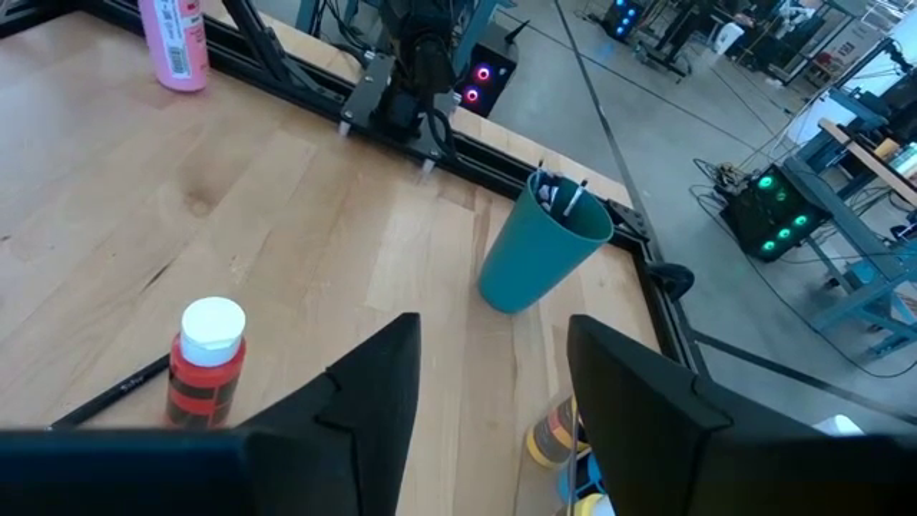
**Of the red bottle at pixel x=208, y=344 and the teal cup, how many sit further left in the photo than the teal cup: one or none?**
One

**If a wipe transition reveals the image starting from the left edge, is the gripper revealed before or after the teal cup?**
Before

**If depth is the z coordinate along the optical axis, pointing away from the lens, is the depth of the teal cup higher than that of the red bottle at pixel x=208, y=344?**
Yes

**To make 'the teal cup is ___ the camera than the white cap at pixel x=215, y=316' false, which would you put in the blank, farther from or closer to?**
Closer to

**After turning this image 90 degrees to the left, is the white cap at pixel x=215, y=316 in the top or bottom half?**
Bottom

